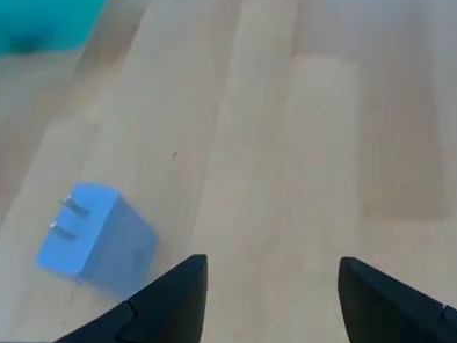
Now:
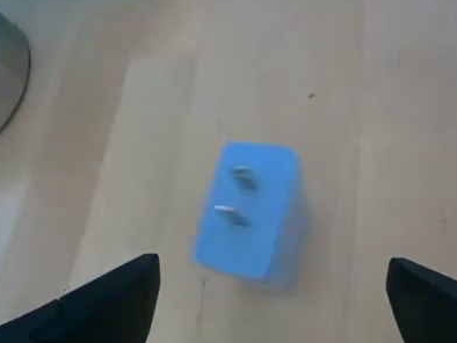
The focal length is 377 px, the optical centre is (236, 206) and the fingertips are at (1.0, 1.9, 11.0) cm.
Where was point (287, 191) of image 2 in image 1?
[109, 216]
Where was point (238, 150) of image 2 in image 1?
[81, 187]
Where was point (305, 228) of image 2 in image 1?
[143, 248]
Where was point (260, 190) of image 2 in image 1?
[89, 215]
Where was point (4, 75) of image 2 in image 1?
out of view
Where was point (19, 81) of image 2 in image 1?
out of view
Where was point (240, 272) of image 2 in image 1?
[65, 271]
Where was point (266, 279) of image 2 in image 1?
[86, 276]
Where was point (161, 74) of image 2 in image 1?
[71, 135]
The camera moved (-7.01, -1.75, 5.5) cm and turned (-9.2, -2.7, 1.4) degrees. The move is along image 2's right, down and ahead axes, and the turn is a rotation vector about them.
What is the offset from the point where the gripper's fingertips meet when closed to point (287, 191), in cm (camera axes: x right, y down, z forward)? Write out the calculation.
Match in image 1: (109, 216)
Lens distortion: small
Without the rotation = (109, 216) rotated by (9.2, 2.7, -1.4) degrees = (127, 158)
Parallax in x = 127 − 287 = -160 px
Pixels from centre = 127 − 236 = -109 px
Depth = (focal length × move right − pixels from centre × move ahead) ÷ parallax = (377 × (-7.01) − (-109) × 5.5) ÷ (-160) = (-2642.77 − (-599.5)) ÷ (-160) = -2043.27 ÷ (-160) = 12.8 cm
Right of the camera = (x − centre x) × depth ÷ focal length = (287 − 236) × 12.8 ÷ 377 = 1.7 cm
Down from the camera = (y − centre y) × depth ÷ focal length = (191 − 206) × 12.8 ÷ 377 = -0.5 cm
Offset = (right, down, depth) − fingertips = (1.7, -0.5, 12.8) − (1.0, 1.9, 11.0) = (0.7, -2.4, 1.8) cm
Would the fingertips close on that exact spot? no
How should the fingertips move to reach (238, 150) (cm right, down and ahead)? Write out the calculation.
Match in image 1: (81, 187)
Lens distortion: small
Without the rotation = (81, 187) rotated by (9.2, 2.7, -1.4) degrees = (97, 130)
Parallax in x = 97 − 238 = -141 px
Pixels from centre = 97 − 236 = -139 px
Depth = (focal length × move right − pixels from centre × move ahead) ÷ parallax = (377 × (-7.01) − (-139) × 5.5) ÷ (-141) = (-2642.77 − (-764.5)) ÷ (-141) = -1878.27 ÷ (-141) = 13.3 cm
Right of the camera = (x − centre x) × depth ÷ focal length = (238 − 236) × 13.3 ÷ 377 = 0.1 cm
Down from the camera = (y − centre y) × depth ÷ focal length = (150 − 206) × 13.3 ÷ 377 = -2.0 cm
Offset = (right, down, depth) − fingertips = (0.1, -2.0, 13.3) − (1.0, 1.9, 11.0) = (-0.9, -3.9, 2.3) cm
Would the fingertips close on that exact spot? no
